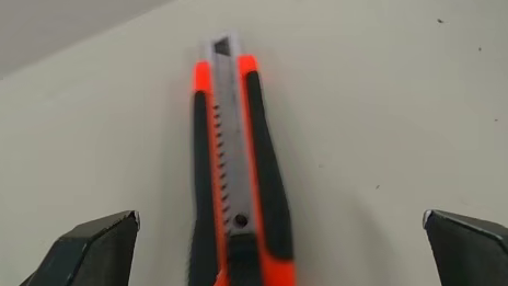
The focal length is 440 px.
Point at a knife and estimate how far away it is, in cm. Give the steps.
Pixel: (238, 258)
Endpoints: (195, 218), (290, 220)
Apparent size = sqrt((290 - 195)^2 + (220 - 218)^2) = 95 px
Actual size: about 3.3 cm
Depth = focal length * actual size / apparent size = 440 * 3.3 / 95 = 15.3 cm
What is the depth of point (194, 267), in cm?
14.1
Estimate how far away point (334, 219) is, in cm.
15.6
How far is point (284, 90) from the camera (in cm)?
17.9
